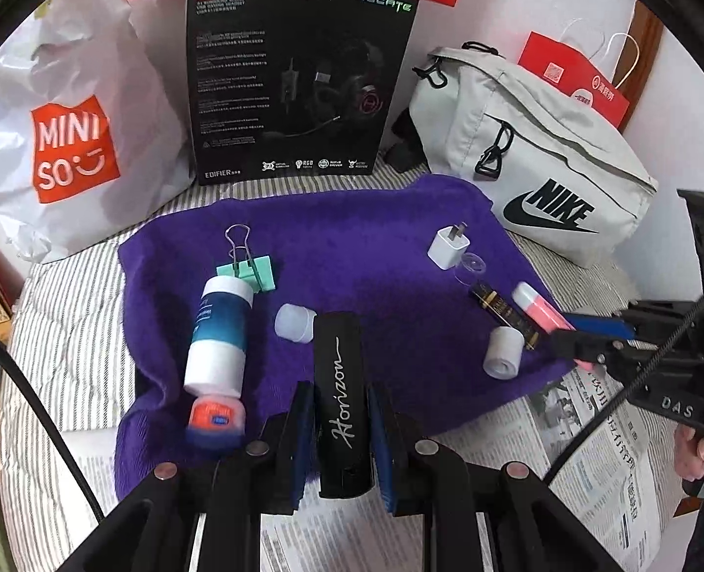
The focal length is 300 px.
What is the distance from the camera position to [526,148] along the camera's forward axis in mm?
270

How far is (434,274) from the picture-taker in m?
0.270

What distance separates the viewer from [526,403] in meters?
0.209

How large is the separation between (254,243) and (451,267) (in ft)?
0.596

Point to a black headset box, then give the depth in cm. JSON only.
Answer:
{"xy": [296, 80], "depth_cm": 24.0}

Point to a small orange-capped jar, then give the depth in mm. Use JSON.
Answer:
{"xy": [217, 415], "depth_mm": 147}

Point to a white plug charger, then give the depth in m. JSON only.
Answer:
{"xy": [449, 245], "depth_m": 0.259}

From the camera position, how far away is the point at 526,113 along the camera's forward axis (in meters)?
0.256

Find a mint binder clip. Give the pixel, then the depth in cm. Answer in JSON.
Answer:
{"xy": [249, 270], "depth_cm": 21.7}

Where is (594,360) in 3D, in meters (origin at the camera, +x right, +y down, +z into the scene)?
(0.143, 0.039, 0.131)

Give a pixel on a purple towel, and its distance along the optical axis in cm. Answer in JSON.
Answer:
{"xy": [345, 247], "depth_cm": 27.0}

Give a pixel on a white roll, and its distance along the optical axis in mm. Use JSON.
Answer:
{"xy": [502, 353], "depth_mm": 200}

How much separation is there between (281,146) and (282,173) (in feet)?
0.115

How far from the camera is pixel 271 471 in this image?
6.7 cm

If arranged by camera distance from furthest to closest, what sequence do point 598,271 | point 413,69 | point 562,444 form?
point 598,271 > point 413,69 > point 562,444

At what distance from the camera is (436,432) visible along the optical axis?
0.599 ft

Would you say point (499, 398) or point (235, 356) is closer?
point (235, 356)

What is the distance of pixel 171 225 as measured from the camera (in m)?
0.215

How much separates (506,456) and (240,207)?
29.2 centimetres

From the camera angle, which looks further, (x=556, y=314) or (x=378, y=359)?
(x=378, y=359)

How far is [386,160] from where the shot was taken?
39.8cm

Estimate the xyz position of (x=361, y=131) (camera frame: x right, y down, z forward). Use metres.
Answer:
(0.012, -0.175, 0.311)

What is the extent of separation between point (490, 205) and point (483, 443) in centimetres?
23.8
